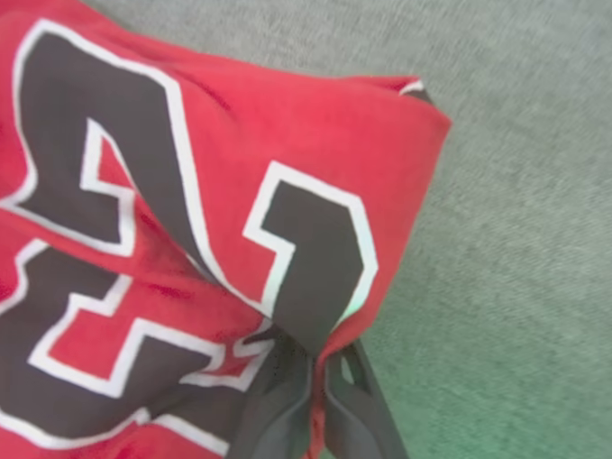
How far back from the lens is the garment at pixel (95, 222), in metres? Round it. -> 0.10 metres.
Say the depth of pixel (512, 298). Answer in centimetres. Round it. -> 11 centimetres.
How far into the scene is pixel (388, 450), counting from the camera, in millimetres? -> 63 millimetres.
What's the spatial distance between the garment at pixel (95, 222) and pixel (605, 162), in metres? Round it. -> 0.13 metres.
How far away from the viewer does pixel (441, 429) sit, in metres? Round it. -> 0.11 metres.
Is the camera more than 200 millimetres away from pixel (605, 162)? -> No.
